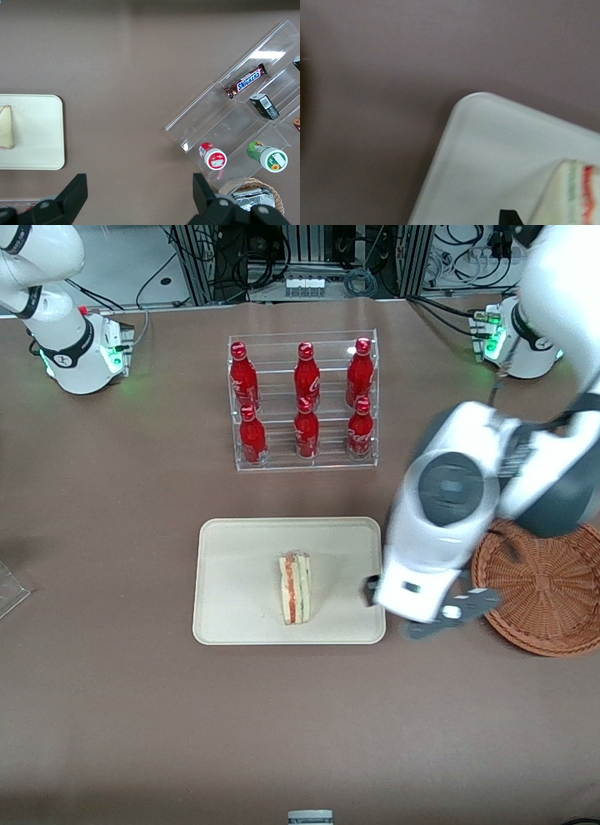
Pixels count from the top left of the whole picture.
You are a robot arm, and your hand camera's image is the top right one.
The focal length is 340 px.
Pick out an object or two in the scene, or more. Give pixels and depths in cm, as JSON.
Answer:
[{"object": "sandwich", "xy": [573, 209], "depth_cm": 39.8}, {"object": "tray", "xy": [494, 170], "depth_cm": 44.0}]

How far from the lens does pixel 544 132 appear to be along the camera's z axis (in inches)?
16.97

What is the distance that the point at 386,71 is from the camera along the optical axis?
0.412 metres

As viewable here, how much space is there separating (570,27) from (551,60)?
0.043 meters

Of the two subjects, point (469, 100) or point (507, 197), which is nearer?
point (469, 100)

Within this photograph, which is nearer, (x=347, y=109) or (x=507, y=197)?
(x=347, y=109)

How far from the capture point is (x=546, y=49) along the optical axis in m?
0.413

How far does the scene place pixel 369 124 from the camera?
42.4 centimetres

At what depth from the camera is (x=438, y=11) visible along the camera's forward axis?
40.0 centimetres

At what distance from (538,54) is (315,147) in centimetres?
30.0

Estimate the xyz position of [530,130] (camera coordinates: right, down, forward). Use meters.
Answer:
(0.099, 0.023, 0.430)

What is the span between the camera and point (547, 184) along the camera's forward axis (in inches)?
17.52

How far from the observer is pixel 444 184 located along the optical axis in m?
0.442

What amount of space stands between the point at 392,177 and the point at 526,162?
17.0 centimetres

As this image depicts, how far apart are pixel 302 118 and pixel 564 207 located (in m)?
0.333

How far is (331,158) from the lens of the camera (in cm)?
43.1

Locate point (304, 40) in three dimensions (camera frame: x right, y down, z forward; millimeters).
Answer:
(-176, -86, 400)
